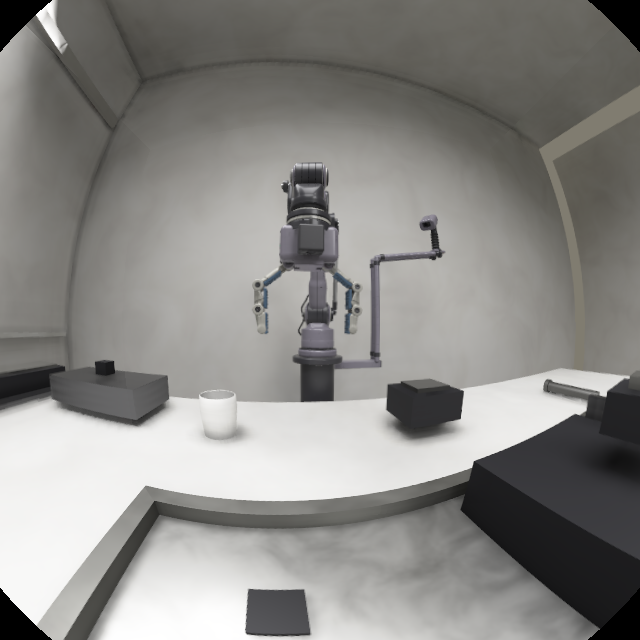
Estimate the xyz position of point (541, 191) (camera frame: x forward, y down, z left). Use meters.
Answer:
(1.467, -1.193, -2.057)

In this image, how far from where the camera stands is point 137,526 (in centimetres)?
11.0

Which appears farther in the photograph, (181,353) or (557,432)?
(181,353)

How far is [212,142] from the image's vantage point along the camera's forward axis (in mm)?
1097

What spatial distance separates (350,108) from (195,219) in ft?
3.94

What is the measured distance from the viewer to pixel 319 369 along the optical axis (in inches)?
30.92

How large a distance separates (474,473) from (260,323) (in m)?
0.29

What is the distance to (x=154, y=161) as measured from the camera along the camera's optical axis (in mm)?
1045

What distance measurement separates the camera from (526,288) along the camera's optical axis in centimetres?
135.9

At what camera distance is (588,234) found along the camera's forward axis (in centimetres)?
143.7

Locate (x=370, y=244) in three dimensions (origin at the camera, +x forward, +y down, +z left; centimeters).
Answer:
(119.7, -37.6, -25.1)

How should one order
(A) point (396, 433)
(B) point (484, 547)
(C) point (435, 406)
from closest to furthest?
1. (B) point (484, 547)
2. (C) point (435, 406)
3. (A) point (396, 433)

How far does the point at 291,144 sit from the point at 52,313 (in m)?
1.65

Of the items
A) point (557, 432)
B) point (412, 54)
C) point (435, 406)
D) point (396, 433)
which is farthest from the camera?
point (412, 54)

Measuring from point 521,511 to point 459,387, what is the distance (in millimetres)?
1346

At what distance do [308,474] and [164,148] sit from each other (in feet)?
5.62

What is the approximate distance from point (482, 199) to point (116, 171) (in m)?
2.40

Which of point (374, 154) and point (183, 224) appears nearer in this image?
point (183, 224)

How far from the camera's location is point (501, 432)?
0.35 m

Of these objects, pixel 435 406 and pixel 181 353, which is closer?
pixel 435 406

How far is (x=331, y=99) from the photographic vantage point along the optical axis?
1204 mm

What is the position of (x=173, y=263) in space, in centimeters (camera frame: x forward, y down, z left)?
(106.2, -27.5, 71.4)

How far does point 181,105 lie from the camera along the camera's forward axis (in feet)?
3.50
